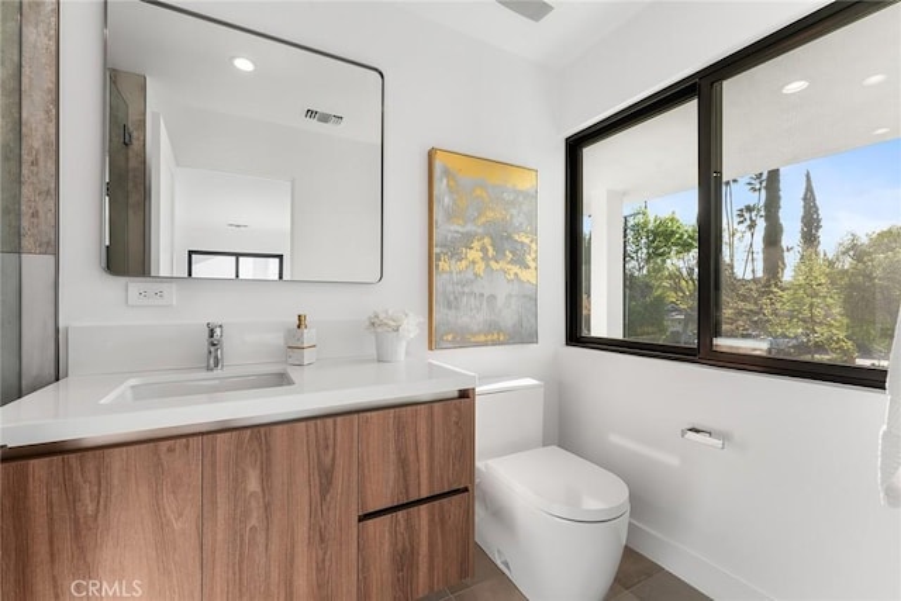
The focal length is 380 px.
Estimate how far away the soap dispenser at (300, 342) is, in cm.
139.7
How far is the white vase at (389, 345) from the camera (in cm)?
149.2
